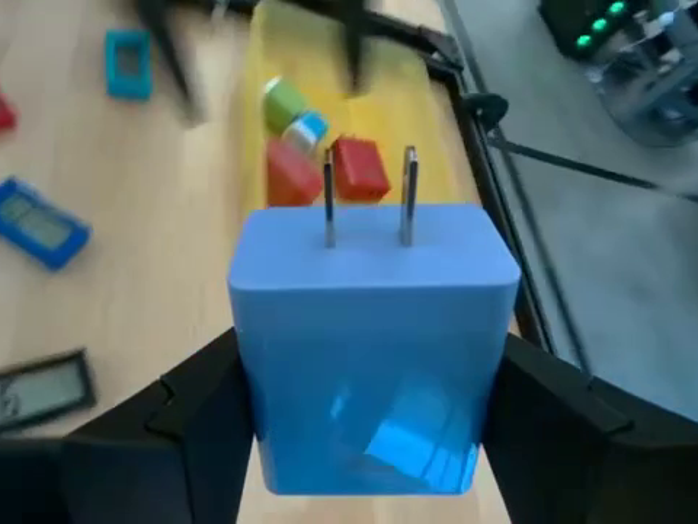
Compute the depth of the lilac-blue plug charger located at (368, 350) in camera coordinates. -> Its depth is about 80 mm.
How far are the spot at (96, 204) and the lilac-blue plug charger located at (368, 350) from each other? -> My estimate is 323 mm.
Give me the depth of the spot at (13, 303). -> The spot at (13, 303) sits about 281 mm away.
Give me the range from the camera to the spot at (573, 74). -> Roughly 3045 mm.
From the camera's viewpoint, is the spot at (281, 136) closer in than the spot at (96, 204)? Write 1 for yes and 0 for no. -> 0
